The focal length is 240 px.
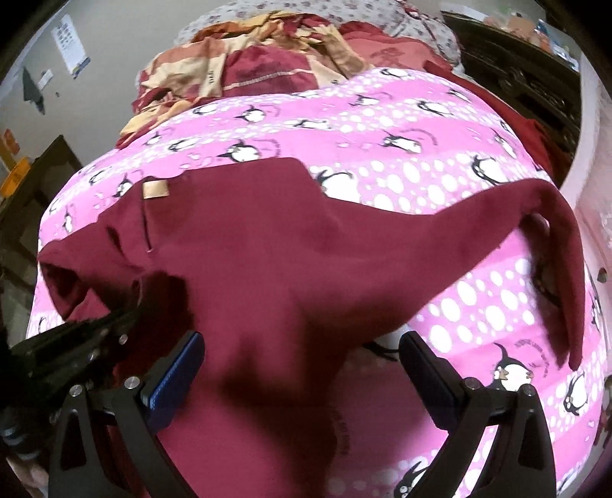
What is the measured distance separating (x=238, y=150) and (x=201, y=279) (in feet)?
0.522

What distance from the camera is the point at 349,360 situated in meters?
0.156

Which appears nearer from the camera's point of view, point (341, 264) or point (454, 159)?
point (341, 264)

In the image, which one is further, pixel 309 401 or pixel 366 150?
pixel 366 150

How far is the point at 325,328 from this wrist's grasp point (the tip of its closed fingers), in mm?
32

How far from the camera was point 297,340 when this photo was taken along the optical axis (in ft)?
0.513

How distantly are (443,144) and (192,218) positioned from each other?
11.61 inches

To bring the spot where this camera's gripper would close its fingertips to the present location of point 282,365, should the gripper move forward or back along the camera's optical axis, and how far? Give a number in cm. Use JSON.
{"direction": "forward", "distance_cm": 2.1}

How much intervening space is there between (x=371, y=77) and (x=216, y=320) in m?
0.463

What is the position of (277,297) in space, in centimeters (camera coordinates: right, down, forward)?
(-1.8, 2.4, 16.7)

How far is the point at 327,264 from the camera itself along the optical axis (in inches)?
6.99

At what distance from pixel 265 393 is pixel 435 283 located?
5.86 inches

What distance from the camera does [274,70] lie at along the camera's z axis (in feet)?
1.622

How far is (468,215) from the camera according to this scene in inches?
5.99

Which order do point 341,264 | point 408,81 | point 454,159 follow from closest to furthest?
point 341,264, point 454,159, point 408,81

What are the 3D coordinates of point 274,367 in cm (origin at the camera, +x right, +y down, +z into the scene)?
(-1.9, 7.2, 15.0)

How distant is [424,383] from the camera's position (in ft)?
0.260

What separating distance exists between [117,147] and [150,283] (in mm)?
438

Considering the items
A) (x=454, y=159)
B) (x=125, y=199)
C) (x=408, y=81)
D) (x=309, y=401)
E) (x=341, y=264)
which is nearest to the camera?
(x=309, y=401)

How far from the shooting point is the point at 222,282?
0.182 m

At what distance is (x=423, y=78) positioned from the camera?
0.955 feet

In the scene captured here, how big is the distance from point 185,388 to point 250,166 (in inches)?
7.99

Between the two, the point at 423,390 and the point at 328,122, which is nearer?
the point at 423,390

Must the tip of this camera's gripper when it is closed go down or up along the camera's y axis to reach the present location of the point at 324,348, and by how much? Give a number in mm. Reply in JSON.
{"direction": "down", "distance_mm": 22}

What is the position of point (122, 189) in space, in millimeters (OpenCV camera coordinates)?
(-266, -111, 262)

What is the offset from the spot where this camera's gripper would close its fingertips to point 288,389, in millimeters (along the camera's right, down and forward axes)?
(-10, 49, 15)

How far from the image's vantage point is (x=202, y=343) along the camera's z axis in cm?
10.3
